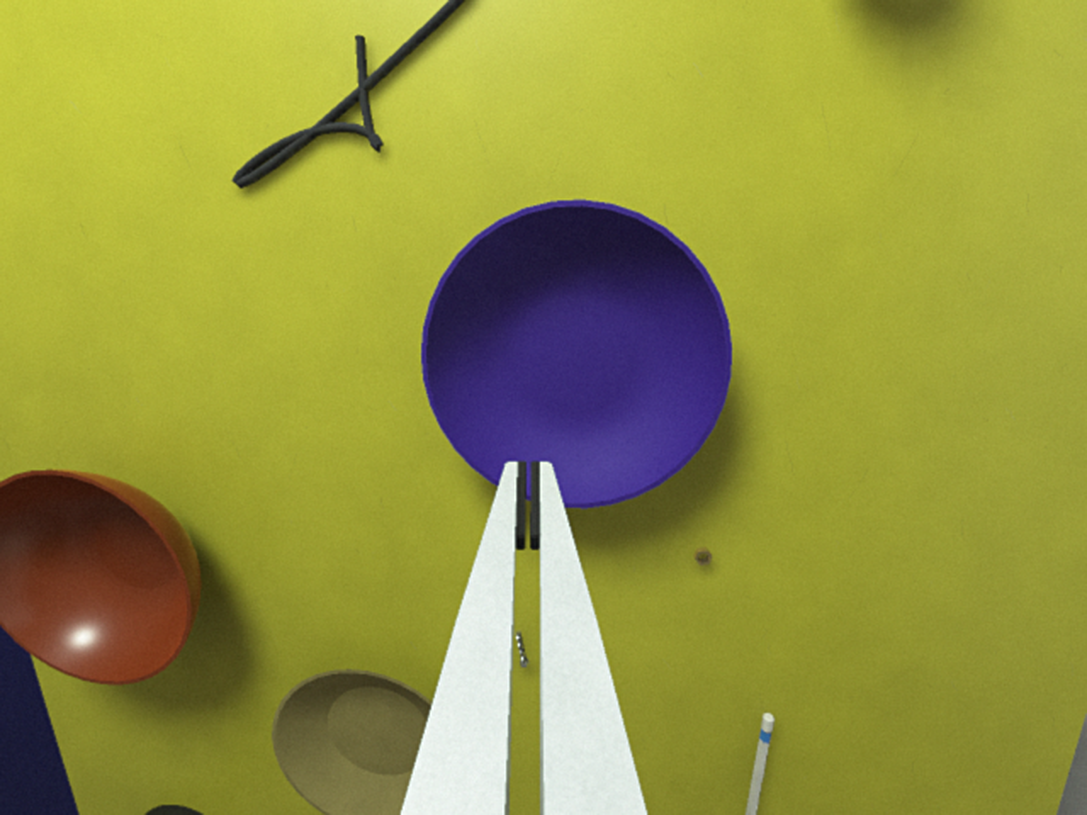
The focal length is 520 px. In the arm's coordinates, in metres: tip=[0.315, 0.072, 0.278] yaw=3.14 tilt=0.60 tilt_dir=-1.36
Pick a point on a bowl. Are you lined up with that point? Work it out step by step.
Bowl: pixel (578, 350)
Where the gripper would land if it went straight down: (575, 352)
Gap right in the picture ≈ 0.002 m
Gap up in the picture ≈ 0.001 m
Picture right, in the arm's axes = (cos(yaw), sin(yaw)) = (cos(3.14), sin(3.14)) = (-1.000, 0.002)
Picture up, in the arm's axes = (-sin(yaw), cos(yaw)) = (-0.002, -1.000)
Move = gap right * picture right + gap up * picture up = 0.002 * (-1.000, 0.002) + 0.001 * (-0.002, -1.000) = (-0.002, -0.001) m
Goal = tip + move = (0.315, 0.072) + (-0.002, -0.001) = (0.313, 0.071) m
Distance to move = sqrt((-0.002)^2 + (-0.001)^2) = 0.002 m
Lined up (within 0.02 m)? 0.002 < 0.02, so yes
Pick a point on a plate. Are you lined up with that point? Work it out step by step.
Plate: pixel (350, 741)
Where the gripper would land if it went straight down: (575, 352)
Gap right in the picture ≈ -0.166 m
Gap up in the picture ≈ -0.311 m
Picture right, in the arm's axes = (cos(yaw), sin(yaw)) = (cos(3.14), sin(3.14)) = (-1.000, 0.002)
Picture up, in the arm's axes = (-sin(yaw), cos(yaw)) = (-0.002, -1.000)
Move = gap right * picture right + gap up * picture up = -0.166 * (-1.000, 0.002) + (-0.311) * (-0.002, -1.000) = (0.167, 0.311) m
Goal = tip + move = (0.315, 0.072) + (0.167, 0.311) = (0.482, 0.383) m
Distance to move = sqrt(0.167^2 + 0.311^2) = 0.353 m
Lined up (within 0.02 m)? 0.353 >= 0.02, so no
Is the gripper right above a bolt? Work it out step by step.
Bolt: pixel (522, 651)
Where the gripper would land if it went straight down: (575, 352)
Gap right in the picture ≈ -0.031 m
Gap up in the picture ≈ -0.213 m
Picture right, in the arm's axes = (cos(yaw), sin(yaw)) = (cos(3.14), sin(3.14)) = (-1.000, 0.002)
Picture up, in the arm's axes = (-sin(yaw), cos(yaw)) = (-0.002, -1.000)
Move = gap right * picture right + gap up * picture up = -0.031 * (-1.000, 0.002) + (-0.213) * (-0.002, -1.000) = (0.031, 0.213) m
Goal = tip + move = (0.315, 0.072) + (0.031, 0.213) = (0.346, 0.285) m
Distance to move = sqrt(0.031^2 + 0.213^2) = 0.215 m
Lined up (within 0.02 m)? 0.215 >= 0.02, so no
